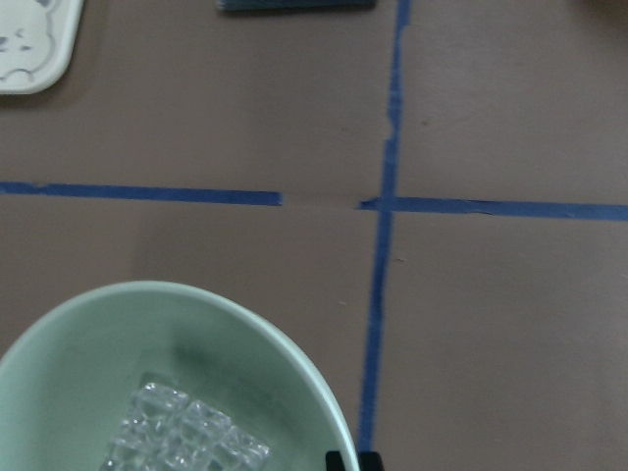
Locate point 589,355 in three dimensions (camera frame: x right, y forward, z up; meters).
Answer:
(0.158, 0.261, -0.070)

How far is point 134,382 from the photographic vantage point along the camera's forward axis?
207 millimetres

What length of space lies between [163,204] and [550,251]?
0.831 ft

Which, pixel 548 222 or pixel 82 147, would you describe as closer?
pixel 548 222

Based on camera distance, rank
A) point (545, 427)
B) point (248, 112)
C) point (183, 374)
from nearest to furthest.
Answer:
point (183, 374) → point (545, 427) → point (248, 112)

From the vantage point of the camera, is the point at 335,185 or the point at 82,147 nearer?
the point at 335,185

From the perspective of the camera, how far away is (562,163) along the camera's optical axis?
28.0 centimetres

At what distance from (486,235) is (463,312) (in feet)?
0.163

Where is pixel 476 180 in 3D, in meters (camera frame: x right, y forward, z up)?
(0.102, 0.286, 0.034)

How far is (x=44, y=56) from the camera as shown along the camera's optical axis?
35.0 centimetres

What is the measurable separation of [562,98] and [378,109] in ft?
0.380

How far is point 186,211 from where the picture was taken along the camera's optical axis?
12.30 inches

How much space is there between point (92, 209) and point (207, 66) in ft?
0.432

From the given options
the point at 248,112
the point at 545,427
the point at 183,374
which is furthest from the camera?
the point at 248,112

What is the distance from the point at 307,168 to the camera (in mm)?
304

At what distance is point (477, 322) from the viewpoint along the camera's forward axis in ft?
0.897

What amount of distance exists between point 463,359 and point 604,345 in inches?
3.14

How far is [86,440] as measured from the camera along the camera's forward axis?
0.204 meters

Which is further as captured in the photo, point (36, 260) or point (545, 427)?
point (36, 260)

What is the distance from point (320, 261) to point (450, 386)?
0.109 m

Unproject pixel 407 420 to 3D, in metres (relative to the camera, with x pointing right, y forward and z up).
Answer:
(0.055, 0.271, -0.111)

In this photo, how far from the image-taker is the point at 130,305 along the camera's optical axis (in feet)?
0.630

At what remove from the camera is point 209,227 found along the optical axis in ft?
1.011
